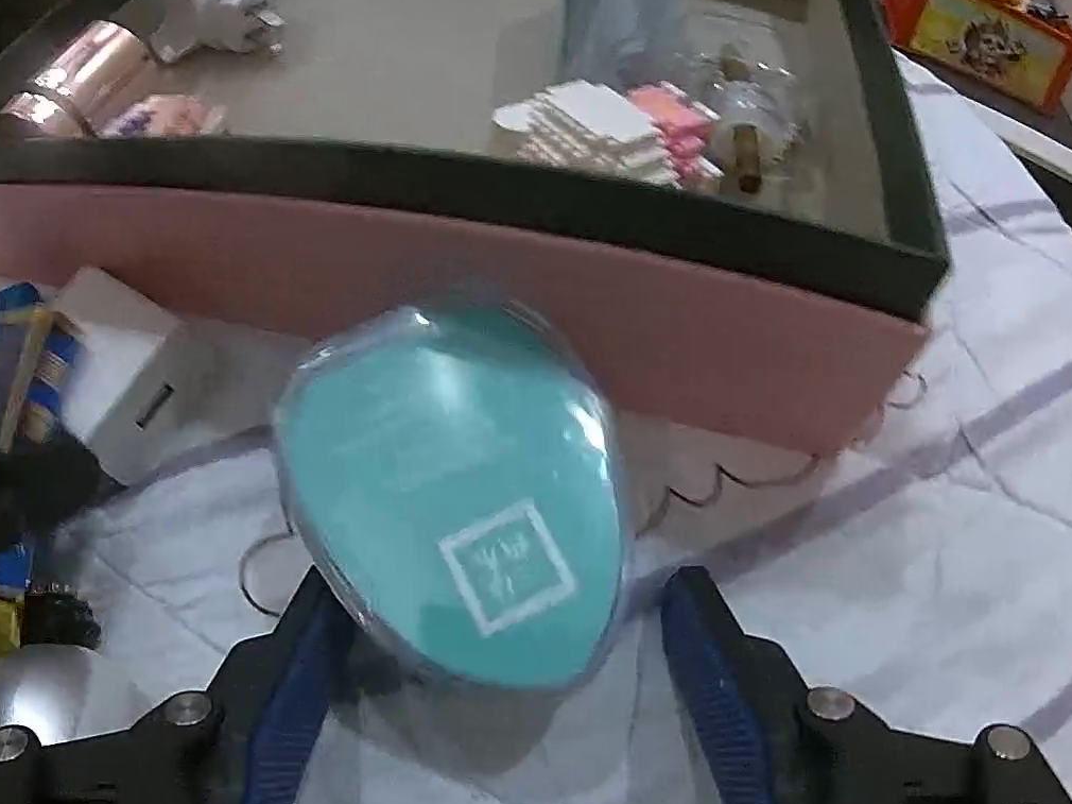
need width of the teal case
About 2.0 in
